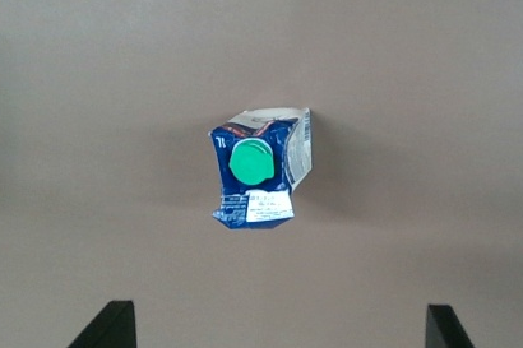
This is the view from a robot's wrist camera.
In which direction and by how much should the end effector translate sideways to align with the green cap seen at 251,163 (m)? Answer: It comes to 0.036 meters left.
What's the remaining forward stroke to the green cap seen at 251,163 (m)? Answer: 0.201 meters ahead.
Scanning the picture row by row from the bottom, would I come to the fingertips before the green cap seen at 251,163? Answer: Yes.
